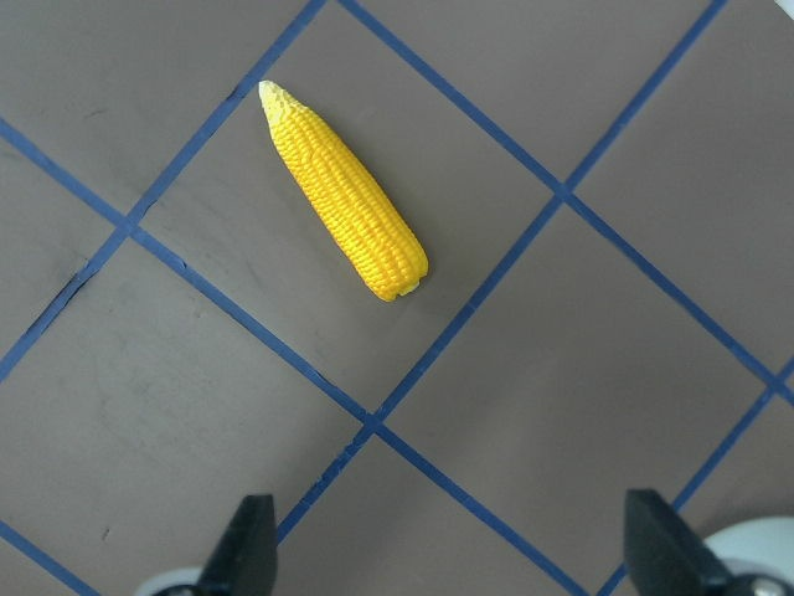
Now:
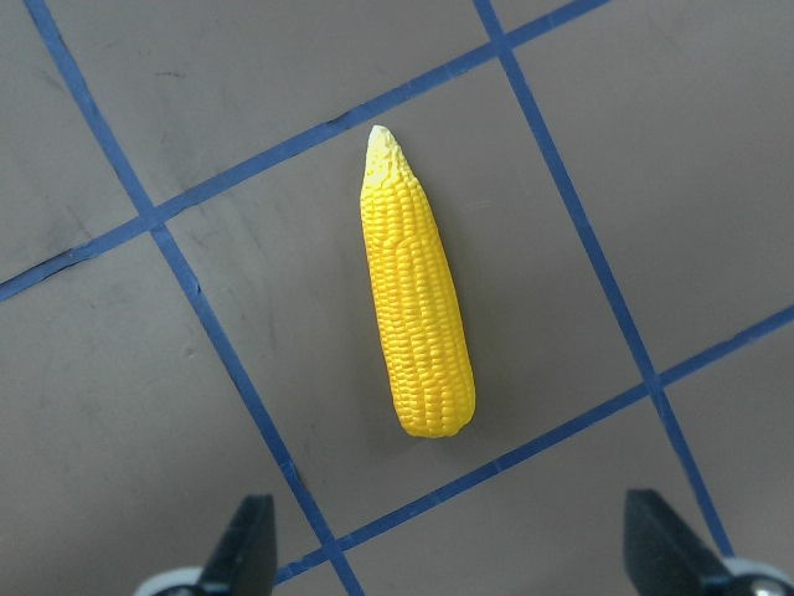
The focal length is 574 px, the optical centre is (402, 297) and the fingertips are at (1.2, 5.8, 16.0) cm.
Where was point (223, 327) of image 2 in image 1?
[215, 285]
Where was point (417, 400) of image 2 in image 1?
[377, 266]
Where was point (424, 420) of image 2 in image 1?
[389, 278]
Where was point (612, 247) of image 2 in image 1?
[483, 101]
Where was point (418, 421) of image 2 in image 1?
[385, 282]
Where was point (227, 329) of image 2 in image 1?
[219, 285]
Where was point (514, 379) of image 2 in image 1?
[453, 233]
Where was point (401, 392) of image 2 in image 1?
[364, 268]
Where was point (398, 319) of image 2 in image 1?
[336, 212]
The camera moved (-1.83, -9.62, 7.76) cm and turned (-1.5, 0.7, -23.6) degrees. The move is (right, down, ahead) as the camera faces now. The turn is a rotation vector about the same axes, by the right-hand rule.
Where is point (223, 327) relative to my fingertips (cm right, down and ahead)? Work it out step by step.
In image 1: (215, 285)
Lens distortion: small
Corrected for the turn = (215, 285) rotated by (1.5, -0.7, 23.6) degrees = (231, 194)
Shift in y = 194 - 327 = -133 px
Pixels from centre = 194 - 297 = -103 px
Depth = (focal length * move down - pixels from centre * move ahead) / shift = (574 * (-9.62) - (-103) * 7.76) / (-133) = (-5521.88 - (-799.28)) / (-133) = -4722.6 / (-133) = 35.5 cm
Right of the camera = (x - centre x) * depth / focal length = (223 - 402) * 35.5 / 574 = -11.1 cm
Down from the camera = (y - centre y) * depth / focal length = (327 - 297) * 35.5 / 574 = 1.9 cm
Offset = (right, down, depth) - fingertips = (-11.1, 1.9, 35.5) - (1.2, 5.8, 16.0) = (-12.3, -3.9, 19.5) cm
Is that point where the fingertips would close? no
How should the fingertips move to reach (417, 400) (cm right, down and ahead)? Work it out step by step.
In image 1: (377, 266)
Lens distortion: small
Corrected for the turn = (377, 266) rotated by (1.5, -0.7, 23.6) degrees = (388, 242)
Shift in y = 242 - 400 = -158 px
Pixels from centre = 242 - 297 = -55 px
Depth = (focal length * move down - pixels from centre * move ahead) / shift = (574 * (-9.62) - (-55) * 7.76) / (-158) = (-5521.88 - (-426.8)) / (-158) = -5095.08 / (-158) = 32.2 cm
Right of the camera = (x - centre x) * depth / focal length = (417 - 402) * 32.2 / 574 = 0.8 cm
Down from the camera = (y - centre y) * depth / focal length = (400 - 297) * 32.2 / 574 = 5.8 cm
Offset = (right, down, depth) - fingertips = (0.8, 5.8, 32.2) - (1.2, 5.8, 16.0) = (-0.4, 0.0, 16.2) cm
Is that point where the fingertips would close? no
